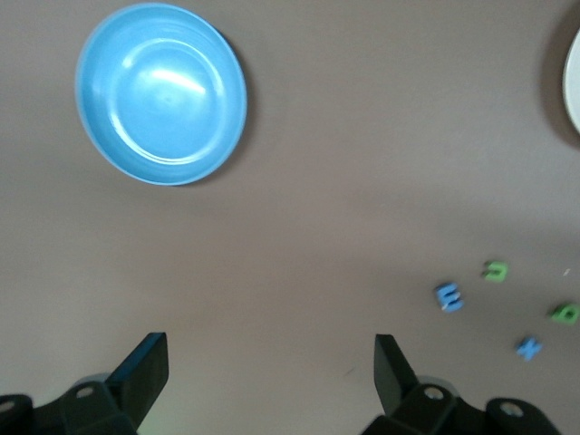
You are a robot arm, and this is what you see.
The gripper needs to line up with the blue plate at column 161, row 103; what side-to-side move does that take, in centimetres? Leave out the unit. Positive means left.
15
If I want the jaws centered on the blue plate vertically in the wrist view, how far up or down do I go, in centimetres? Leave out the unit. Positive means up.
18
